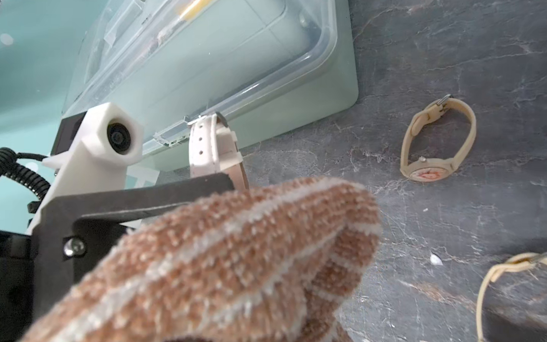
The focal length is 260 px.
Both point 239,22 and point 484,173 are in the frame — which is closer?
point 239,22

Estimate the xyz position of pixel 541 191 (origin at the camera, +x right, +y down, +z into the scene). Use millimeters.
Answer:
(198, 15, 223)

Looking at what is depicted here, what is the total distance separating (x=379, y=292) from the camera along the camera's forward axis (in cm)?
26.0

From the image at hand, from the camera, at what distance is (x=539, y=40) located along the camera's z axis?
0.251 meters

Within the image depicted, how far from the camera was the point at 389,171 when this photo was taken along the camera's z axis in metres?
0.286

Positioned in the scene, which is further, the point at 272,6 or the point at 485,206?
the point at 485,206

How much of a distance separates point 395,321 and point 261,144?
0.258 meters

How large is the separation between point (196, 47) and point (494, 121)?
0.890 feet

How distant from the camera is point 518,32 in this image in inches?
10.27

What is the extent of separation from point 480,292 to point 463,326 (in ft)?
0.097

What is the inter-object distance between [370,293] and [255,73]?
0.754ft

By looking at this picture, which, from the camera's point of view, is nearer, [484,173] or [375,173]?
[484,173]

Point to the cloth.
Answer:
(216,272)

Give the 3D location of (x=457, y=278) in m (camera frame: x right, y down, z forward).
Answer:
(0.149, 0.083, 0.233)

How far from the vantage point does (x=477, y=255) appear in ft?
0.758

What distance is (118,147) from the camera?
0.151 metres

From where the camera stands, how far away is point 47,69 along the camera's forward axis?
0.397 metres

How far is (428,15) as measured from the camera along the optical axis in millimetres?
311
